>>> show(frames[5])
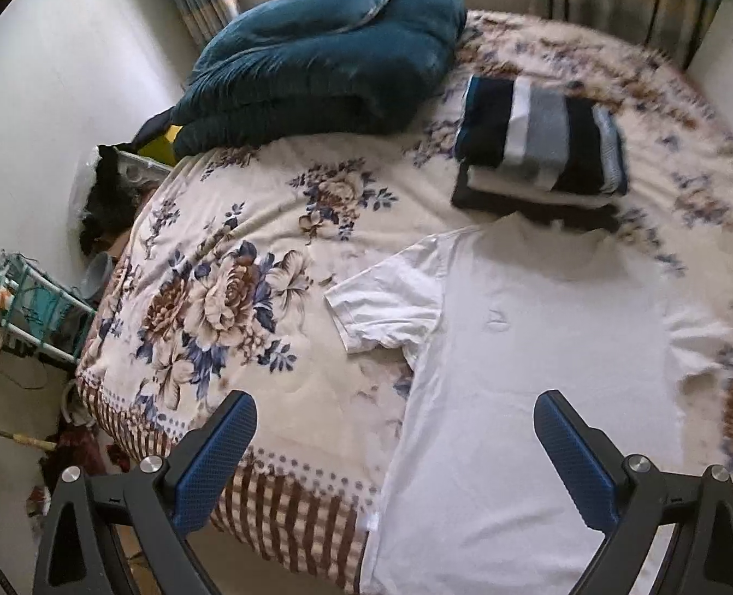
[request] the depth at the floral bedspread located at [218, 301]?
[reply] 0.600 m
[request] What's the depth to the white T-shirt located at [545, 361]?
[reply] 0.448 m
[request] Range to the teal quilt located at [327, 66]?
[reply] 0.618 m
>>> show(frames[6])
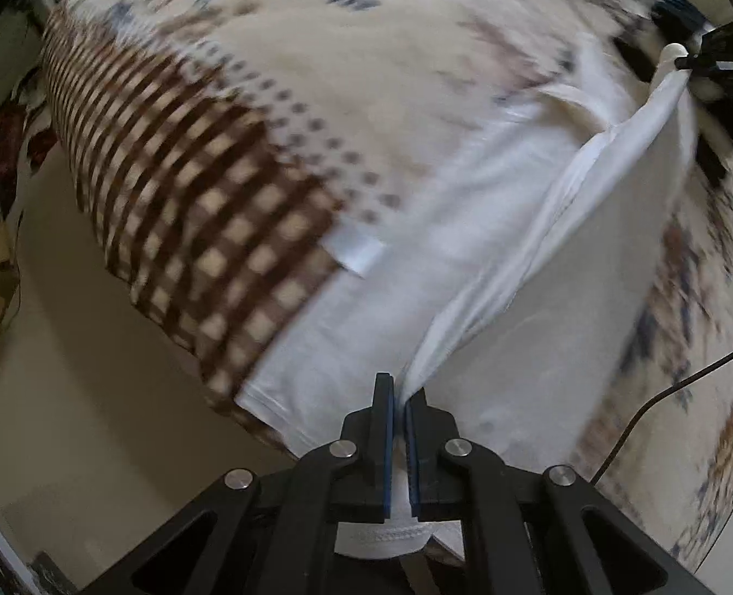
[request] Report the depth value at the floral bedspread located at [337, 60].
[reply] 0.240 m
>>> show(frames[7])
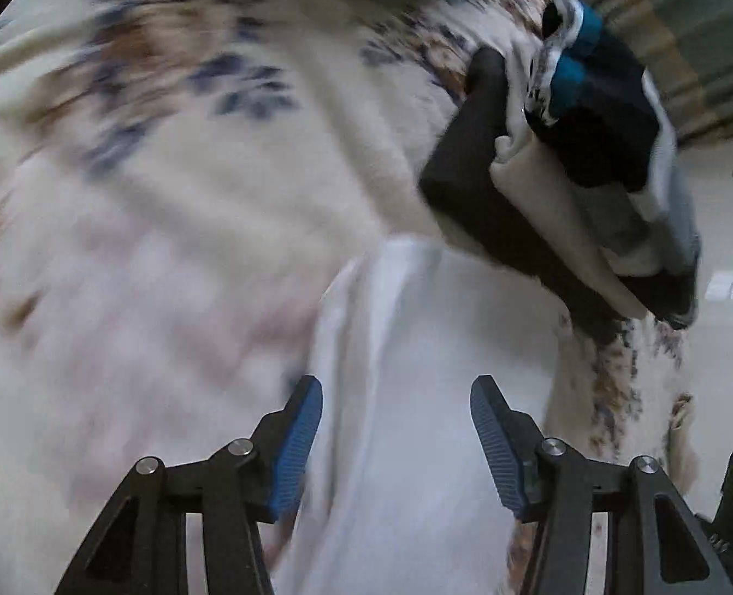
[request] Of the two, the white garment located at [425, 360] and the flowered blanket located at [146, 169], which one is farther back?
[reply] The white garment
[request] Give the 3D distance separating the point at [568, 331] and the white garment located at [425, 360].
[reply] 0.199 m
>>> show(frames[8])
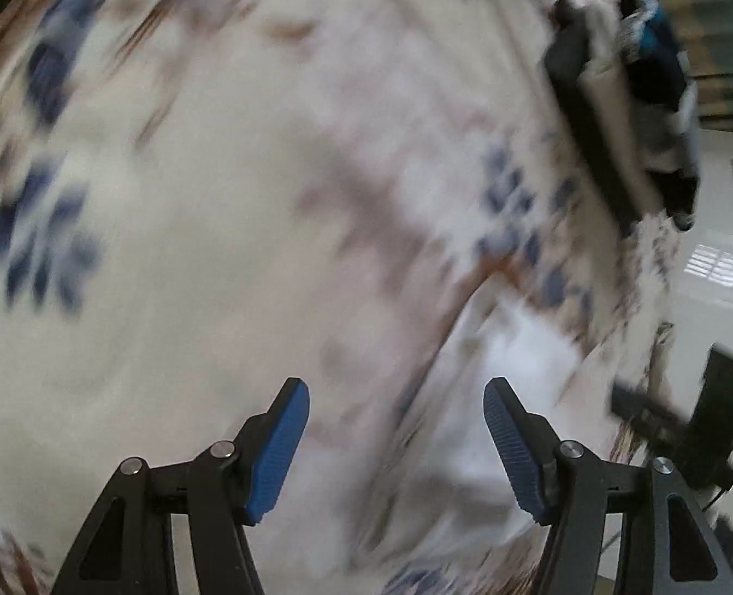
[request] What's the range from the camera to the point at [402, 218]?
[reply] 0.172 m
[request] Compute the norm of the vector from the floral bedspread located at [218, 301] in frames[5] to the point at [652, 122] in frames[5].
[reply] 1.145 m
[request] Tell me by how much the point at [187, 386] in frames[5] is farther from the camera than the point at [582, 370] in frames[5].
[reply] 0.111 m
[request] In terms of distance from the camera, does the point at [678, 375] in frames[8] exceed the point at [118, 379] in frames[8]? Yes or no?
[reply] Yes
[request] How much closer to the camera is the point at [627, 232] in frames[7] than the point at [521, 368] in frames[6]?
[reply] 0.054 m
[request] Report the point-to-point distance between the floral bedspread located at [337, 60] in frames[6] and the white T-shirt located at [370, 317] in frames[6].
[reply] 0.224 m
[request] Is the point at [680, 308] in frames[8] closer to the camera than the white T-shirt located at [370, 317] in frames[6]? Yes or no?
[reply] No
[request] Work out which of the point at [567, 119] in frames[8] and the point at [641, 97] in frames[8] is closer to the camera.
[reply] The point at [641, 97] in frames[8]
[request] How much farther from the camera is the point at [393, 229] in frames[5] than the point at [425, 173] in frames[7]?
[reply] 0.352 m
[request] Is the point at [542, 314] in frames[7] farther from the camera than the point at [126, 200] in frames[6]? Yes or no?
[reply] Yes
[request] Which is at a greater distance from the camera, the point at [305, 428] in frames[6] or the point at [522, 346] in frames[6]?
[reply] The point at [522, 346] in frames[6]
